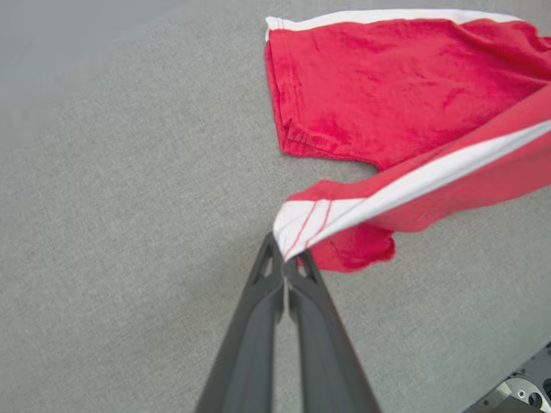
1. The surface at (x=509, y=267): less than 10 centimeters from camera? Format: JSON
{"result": false}
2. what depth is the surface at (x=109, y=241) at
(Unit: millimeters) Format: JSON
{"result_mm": 250}
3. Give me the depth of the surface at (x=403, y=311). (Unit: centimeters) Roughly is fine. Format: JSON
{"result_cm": 23}
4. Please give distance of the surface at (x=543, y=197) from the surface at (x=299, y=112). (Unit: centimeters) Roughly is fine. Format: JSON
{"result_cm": 25}
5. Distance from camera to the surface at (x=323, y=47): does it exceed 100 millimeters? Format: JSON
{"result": true}
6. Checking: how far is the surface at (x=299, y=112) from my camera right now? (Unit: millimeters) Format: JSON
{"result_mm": 267}
